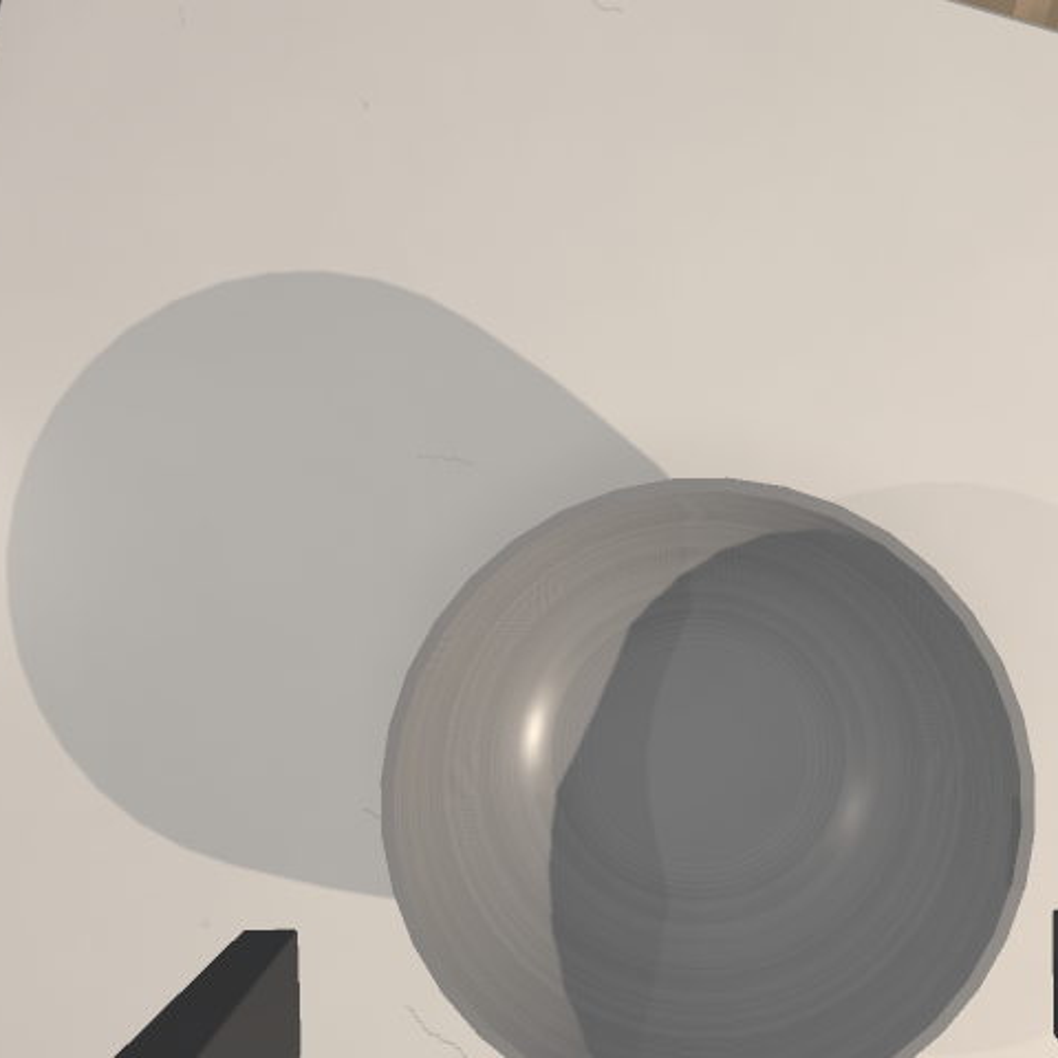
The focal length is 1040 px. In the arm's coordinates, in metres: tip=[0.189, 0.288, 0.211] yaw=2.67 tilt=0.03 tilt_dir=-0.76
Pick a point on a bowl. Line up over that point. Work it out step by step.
Bowl: pixel (708, 785)
Going straight down, the gripper lands at: (668, 741)
Offset right in the picture ≈ 0.009 m
Offset up in the picture ≈ -0.012 m
Picture right, in the arm's axes = (cos(yaw), sin(yaw)) = (cos(2.67), sin(2.67)) = (-0.891, 0.454)
Picture up, in the arm's axes = (-sin(yaw), cos(yaw)) = (-0.454, -0.891)
Move = offset right * picture right + offset up * picture up = 0.009 * (-0.891, 0.454) + (-0.012) * (-0.454, -0.891) = (-0.003, 0.015) m
Goal = tip + move = (0.189, 0.288) + (-0.003, 0.015) = (0.186, 0.303) m
Distance to move = sqrt((-0.003)^2 + 0.015^2) = 0.015 m
Already lined up (within 0.02 m)? 0.015 < 0.02, so yes
